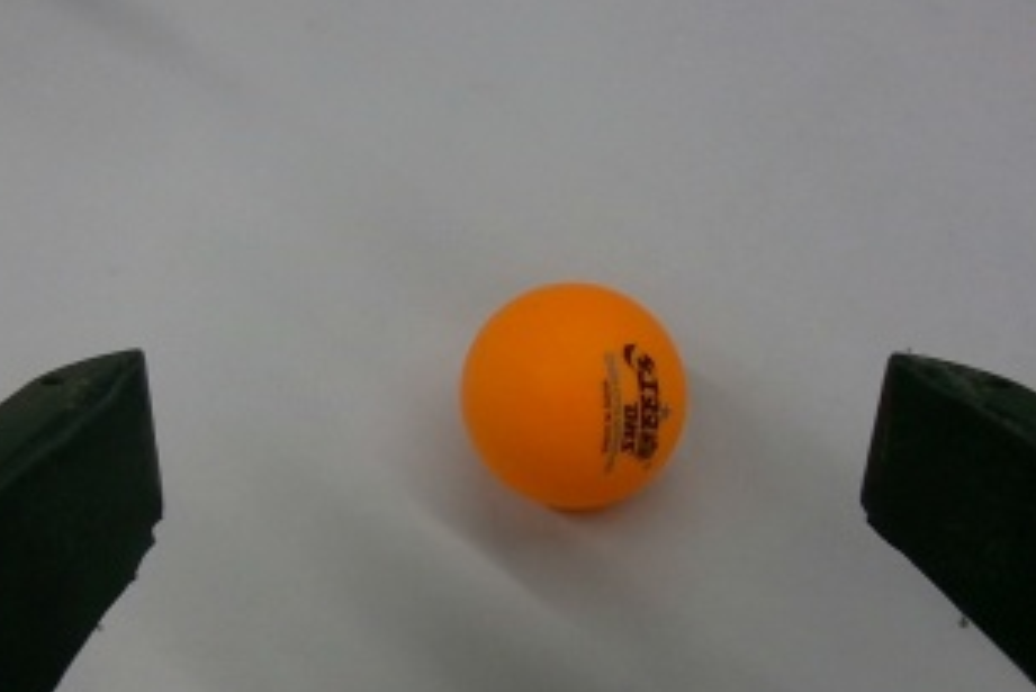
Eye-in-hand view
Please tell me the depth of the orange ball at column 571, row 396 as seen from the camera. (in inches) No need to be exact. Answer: Approximately 4 inches.
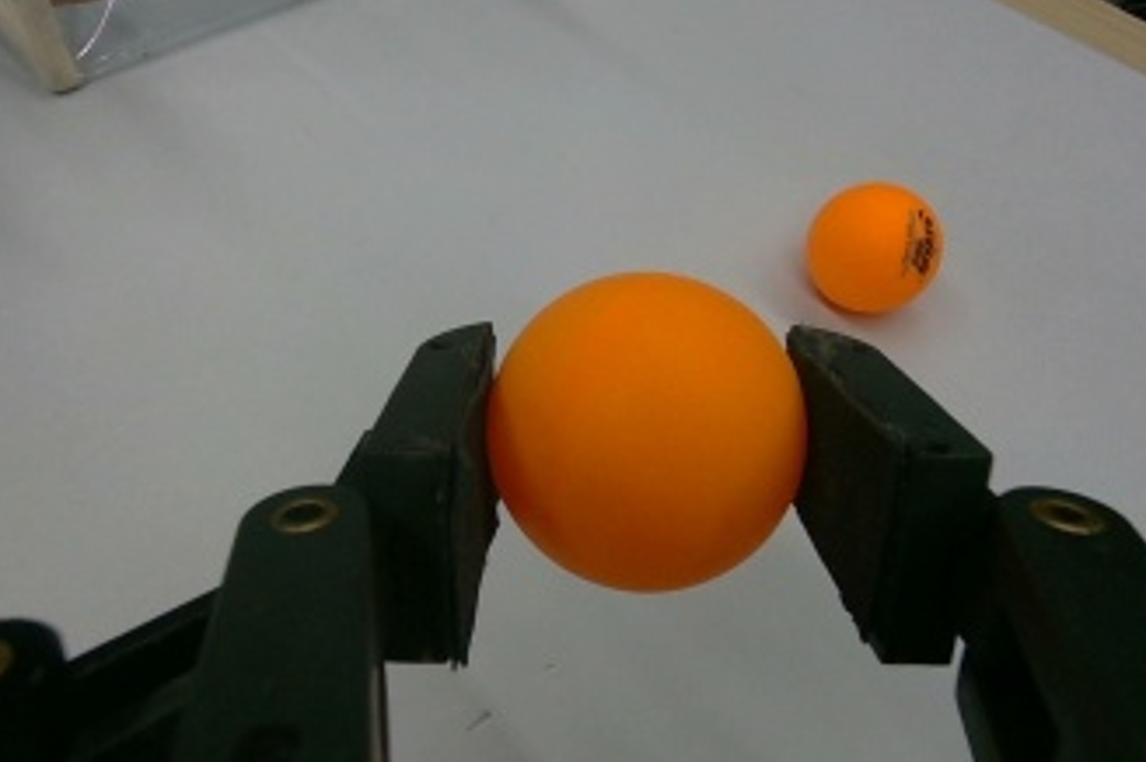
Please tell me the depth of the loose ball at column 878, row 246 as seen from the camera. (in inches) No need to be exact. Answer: Approximately 9 inches.
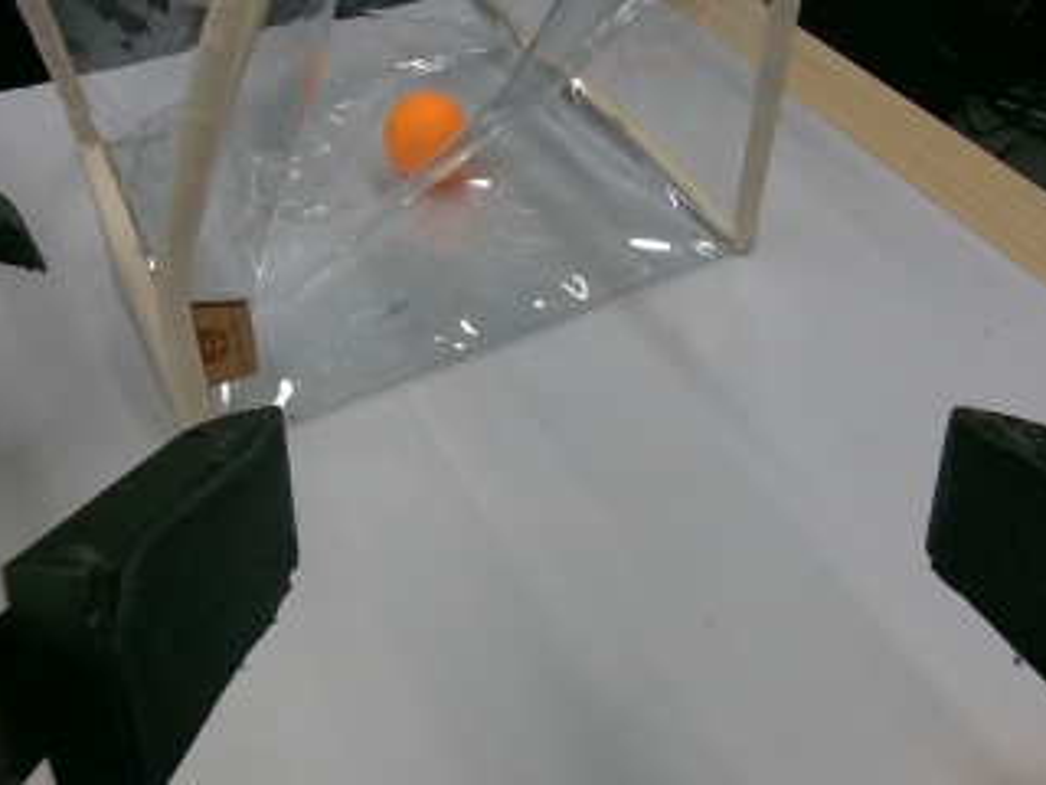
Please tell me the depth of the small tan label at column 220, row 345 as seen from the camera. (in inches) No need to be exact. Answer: Approximately 9 inches.
